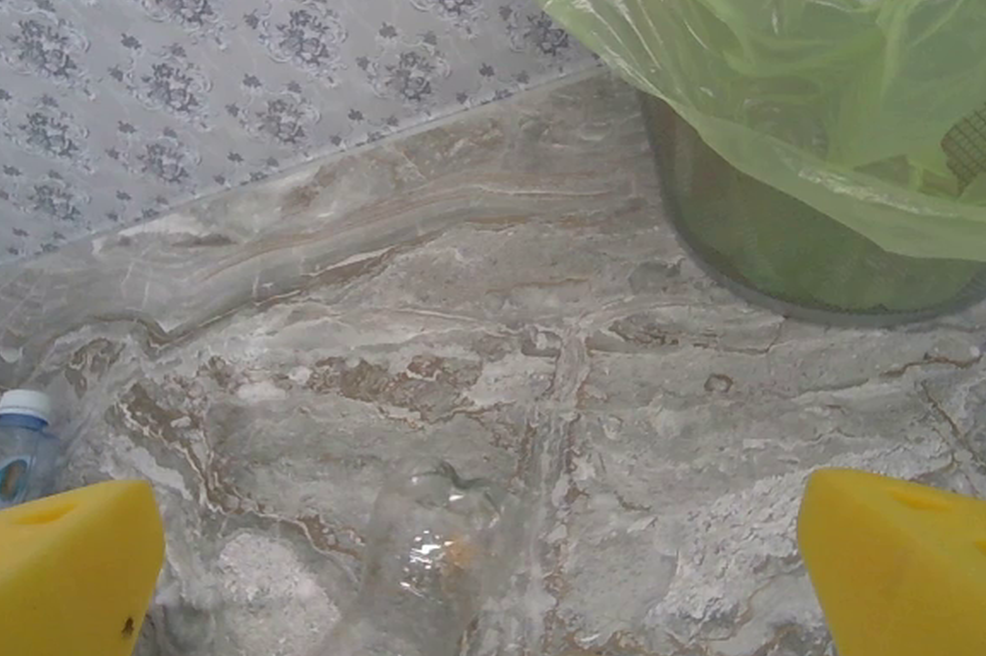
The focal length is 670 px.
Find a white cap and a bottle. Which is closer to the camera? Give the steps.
White cap: at (19, 400), depth ~ 46.6 cm
Bottle: at (433, 561), depth ~ 35.9 cm
Comparison: 35.9 < 46.6
Closer: bottle
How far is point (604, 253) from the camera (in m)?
0.429
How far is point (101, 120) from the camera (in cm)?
53.0
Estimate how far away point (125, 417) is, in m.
0.480
